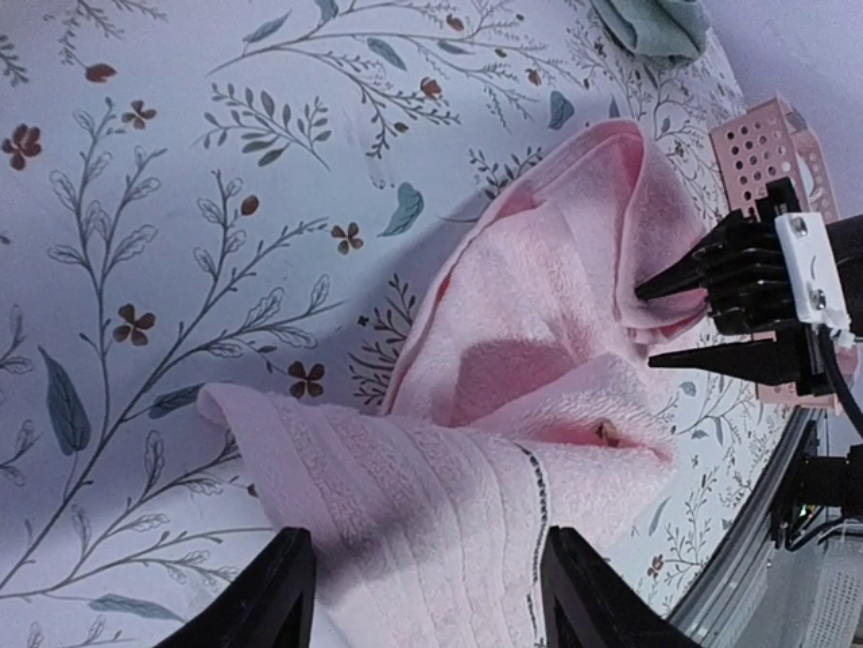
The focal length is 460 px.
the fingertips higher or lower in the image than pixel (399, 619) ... higher
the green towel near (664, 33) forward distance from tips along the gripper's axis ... 28.2 centimeters
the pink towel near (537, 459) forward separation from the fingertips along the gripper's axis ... 3.3 centimeters
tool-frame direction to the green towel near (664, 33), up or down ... up
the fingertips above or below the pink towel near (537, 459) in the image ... below
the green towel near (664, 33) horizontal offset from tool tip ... right: 18.2 centimeters
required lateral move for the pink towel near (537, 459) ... right
